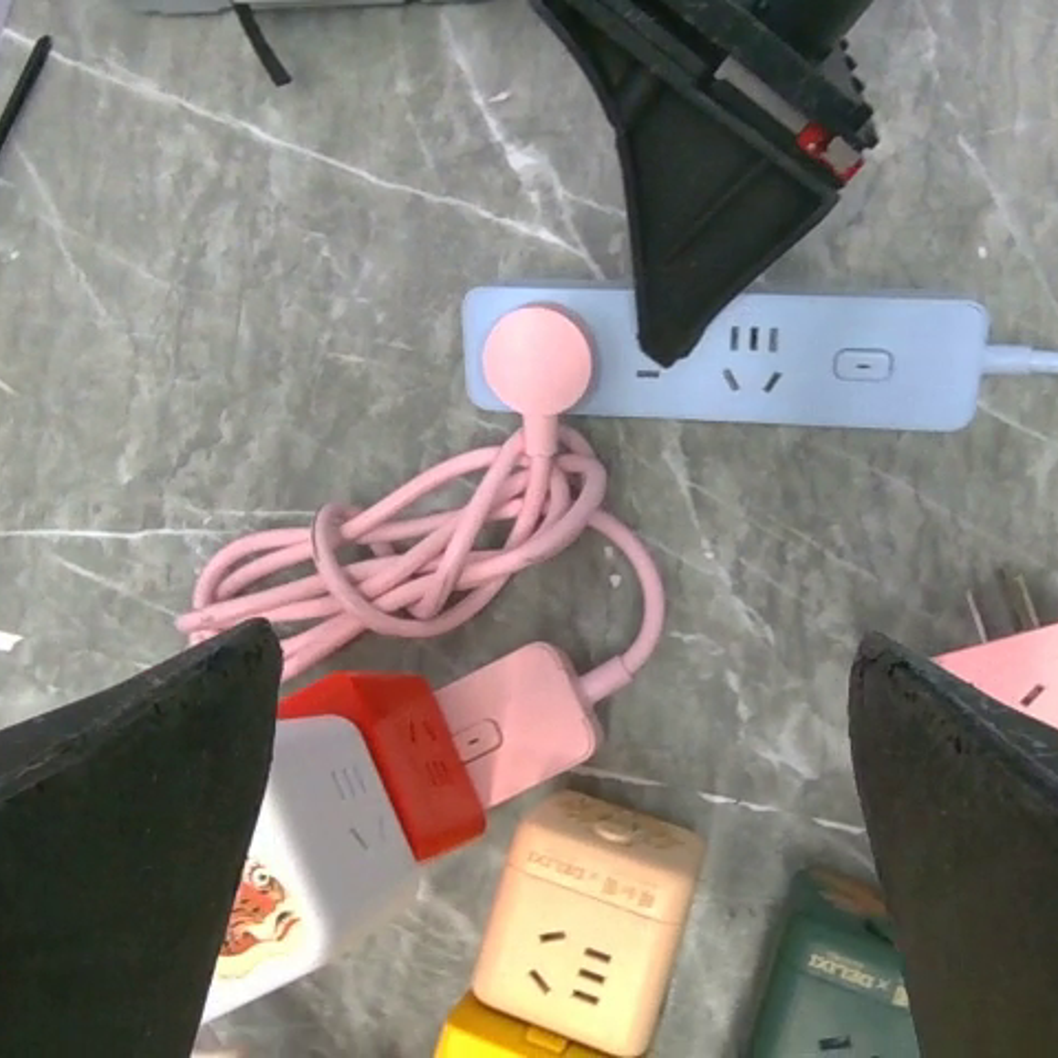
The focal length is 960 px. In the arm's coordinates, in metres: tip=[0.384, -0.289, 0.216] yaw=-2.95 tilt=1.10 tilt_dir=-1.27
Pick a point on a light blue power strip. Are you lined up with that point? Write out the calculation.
Light blue power strip: at (862, 362)
Where the gripper would land if lowered vertically: (703, 695)
Error right in the image ≈ 0.058 m
Error up in the image ≈ 0.108 m
Image right, in the arm's axes = (cos(yaw), sin(yaw)) = (cos(-2.95), sin(-2.95)) = (-0.982, -0.190)
Image up, in the arm's axes = (-sin(yaw), cos(yaw)) = (0.190, -0.982)
Move = error right × image right + error up × image up = 0.058 × (-0.982, -0.190) + 0.108 × (0.190, -0.982) = (-0.036, -0.117) m
Target = tip + move = (0.384, -0.289) + (-0.036, -0.117) = (0.348, -0.406) m
Length of the move = √((-0.036)² + (-0.117)²) = 0.122 m
Lined up (within 0.02 m)? 0.122 ≥ 0.02, so no
